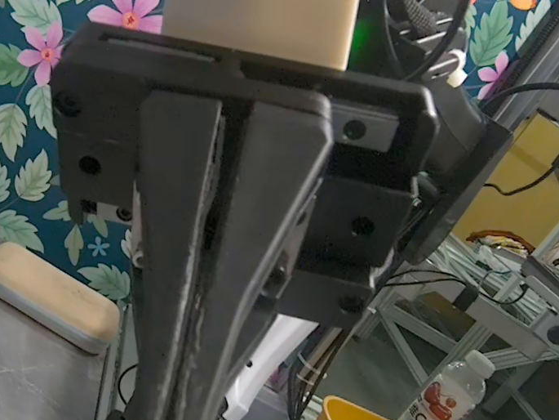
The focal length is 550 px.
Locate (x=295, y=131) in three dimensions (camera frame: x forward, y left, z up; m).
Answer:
(0.132, -0.002, 0.017)

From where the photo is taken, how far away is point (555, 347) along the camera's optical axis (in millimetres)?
809

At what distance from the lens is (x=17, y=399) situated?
0.506 metres

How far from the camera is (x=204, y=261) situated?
0.382 feet

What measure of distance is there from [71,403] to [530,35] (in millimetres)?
673

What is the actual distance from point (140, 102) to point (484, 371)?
87.7cm

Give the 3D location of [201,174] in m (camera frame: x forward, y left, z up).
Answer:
(0.123, 0.019, 0.007)

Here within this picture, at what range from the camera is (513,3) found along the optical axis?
71.8cm

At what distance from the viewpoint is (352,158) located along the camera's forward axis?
0.166m

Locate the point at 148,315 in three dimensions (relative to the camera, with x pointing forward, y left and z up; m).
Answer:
(0.106, 0.027, -0.020)

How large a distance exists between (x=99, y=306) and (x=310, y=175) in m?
0.587

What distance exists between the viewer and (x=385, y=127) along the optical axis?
0.155 meters

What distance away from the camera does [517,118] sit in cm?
72.9

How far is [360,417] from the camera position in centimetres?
80.6

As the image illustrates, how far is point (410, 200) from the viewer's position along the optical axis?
16.9cm

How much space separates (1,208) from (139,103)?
0.654 m
